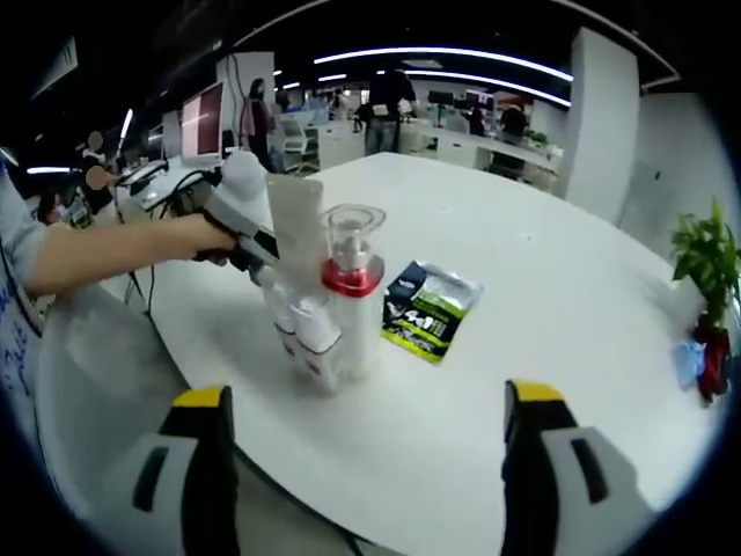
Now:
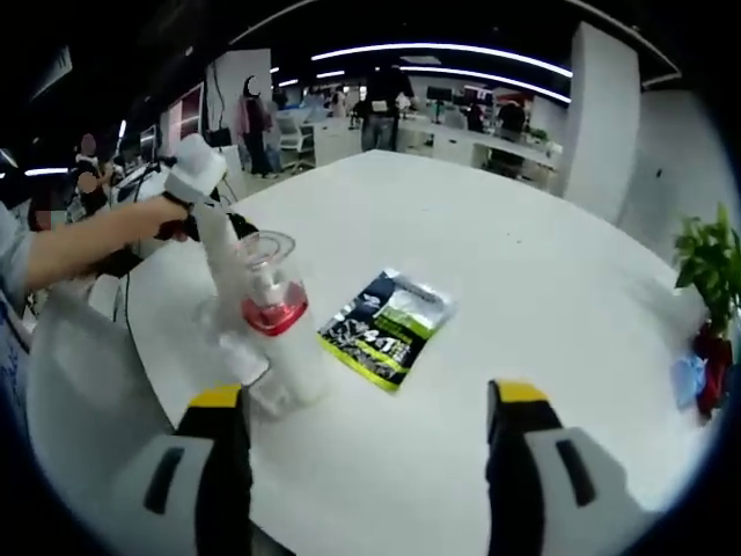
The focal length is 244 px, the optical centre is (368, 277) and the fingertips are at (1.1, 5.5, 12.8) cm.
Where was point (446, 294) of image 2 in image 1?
[472, 281]
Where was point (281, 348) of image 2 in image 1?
[357, 315]
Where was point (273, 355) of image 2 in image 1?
[346, 323]
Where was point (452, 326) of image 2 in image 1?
[480, 307]
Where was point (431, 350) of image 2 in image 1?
[465, 327]
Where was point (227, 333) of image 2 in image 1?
[306, 297]
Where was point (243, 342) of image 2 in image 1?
[322, 307]
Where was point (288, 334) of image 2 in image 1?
[366, 301]
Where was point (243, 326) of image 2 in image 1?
[323, 291]
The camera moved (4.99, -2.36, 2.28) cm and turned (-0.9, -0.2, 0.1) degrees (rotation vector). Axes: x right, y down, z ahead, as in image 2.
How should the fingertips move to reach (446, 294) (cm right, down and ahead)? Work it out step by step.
In image 1: (472, 281)
Lens distortion: too large to triangulate
Depth ~ 32.5 cm
Right of the camera ~ 10.7 cm
Down from the camera ~ 2.5 cm
Offset = (right, down, depth) - fingertips = (10.7, 2.5, 32.5) - (1.1, 5.5, 12.8) = (9.6, -3.0, 19.7) cm
Between the fingers? no
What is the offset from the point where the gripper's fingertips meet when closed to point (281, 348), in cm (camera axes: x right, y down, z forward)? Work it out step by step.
In image 1: (357, 315)
Lens distortion: too large to triangulate
Depth ~ 14.3 cm
Right of the camera ~ -5.5 cm
Down from the camera ~ 4.5 cm
Offset = (right, down, depth) - fingertips = (-5.5, 4.5, 14.3) - (1.1, 5.5, 12.8) = (-6.6, -1.0, 1.5) cm
Between the fingers? no
